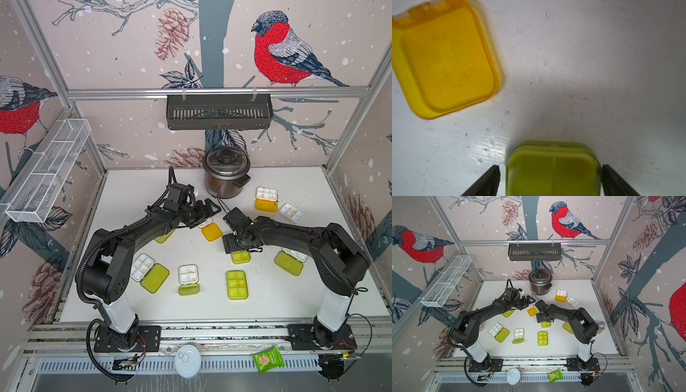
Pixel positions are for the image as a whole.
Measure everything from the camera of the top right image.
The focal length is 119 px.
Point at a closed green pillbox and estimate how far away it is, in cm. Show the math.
Position in the image: (553, 178)
Edge pixels: (506, 175), (601, 175)
Apparent size = 601 − 506 = 95 px
Physical size ≈ 7.1 cm
Depth = focal length × physical size / apparent size = 119 × 7.1 / 95 = 8.9 cm
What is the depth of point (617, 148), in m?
0.103
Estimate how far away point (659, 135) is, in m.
0.102
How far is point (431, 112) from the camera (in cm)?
9.8
